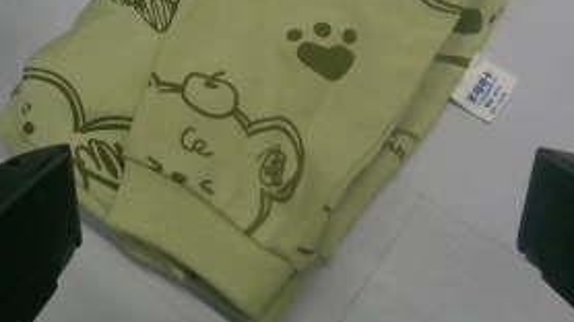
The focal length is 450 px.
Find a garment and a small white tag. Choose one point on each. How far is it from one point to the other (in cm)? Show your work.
Garment: at (273, 67), depth ≈ 18.0 cm
Small white tag: at (484, 87), depth ≈ 19.2 cm
Offset in the image plane ≈ 9.1 cm
Depth offset = 19.2 - 18.0 = 1.2 cm
Total distance = √(offset in the image plane² + depth offset²) = √(9.1² + 1.2²) = 9.2 cm
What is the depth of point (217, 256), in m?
0.148
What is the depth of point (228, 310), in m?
0.171
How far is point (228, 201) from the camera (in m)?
0.157
